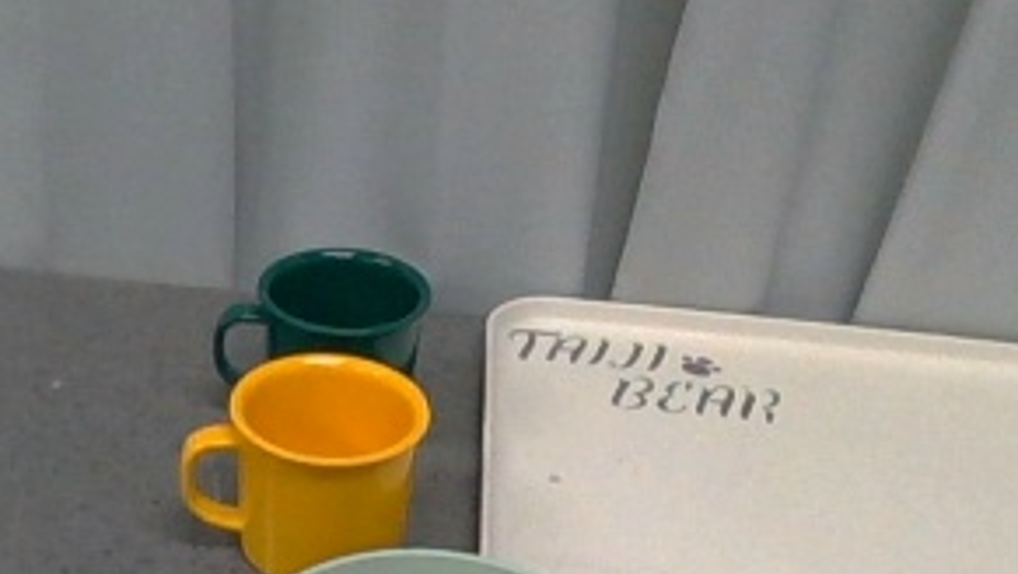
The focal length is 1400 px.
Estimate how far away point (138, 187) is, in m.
0.740
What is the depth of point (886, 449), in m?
0.661
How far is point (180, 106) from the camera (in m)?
0.711
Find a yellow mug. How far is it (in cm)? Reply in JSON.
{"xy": [327, 425], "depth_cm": 57.1}
